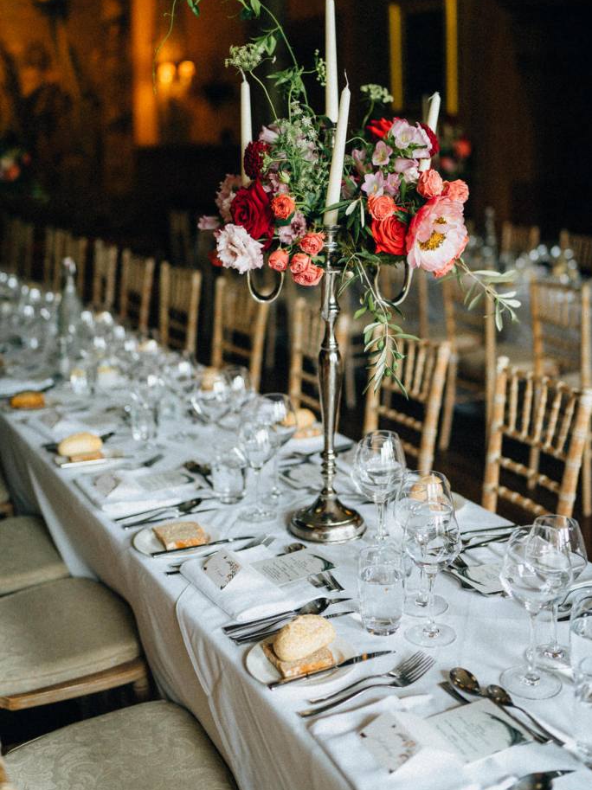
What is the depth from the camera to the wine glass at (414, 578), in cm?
178.4
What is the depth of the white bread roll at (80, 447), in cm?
255.3
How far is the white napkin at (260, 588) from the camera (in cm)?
175.1
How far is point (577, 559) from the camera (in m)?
1.641
